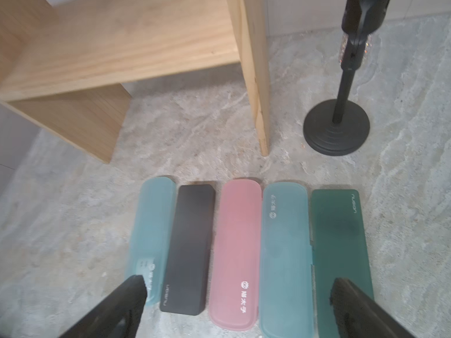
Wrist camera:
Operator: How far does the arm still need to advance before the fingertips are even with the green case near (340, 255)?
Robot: roughly 140 mm
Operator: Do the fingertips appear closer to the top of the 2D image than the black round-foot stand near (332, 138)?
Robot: no
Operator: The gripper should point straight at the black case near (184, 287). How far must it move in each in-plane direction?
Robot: left by 87 mm / down by 207 mm
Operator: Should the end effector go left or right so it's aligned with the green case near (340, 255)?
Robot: right
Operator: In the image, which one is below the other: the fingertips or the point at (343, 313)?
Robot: the point at (343, 313)
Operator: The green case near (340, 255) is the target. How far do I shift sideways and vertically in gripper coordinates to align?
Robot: right by 145 mm / down by 136 mm
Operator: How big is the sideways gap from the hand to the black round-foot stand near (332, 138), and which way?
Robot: right by 168 mm
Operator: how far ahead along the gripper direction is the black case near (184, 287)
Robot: roughly 143 mm
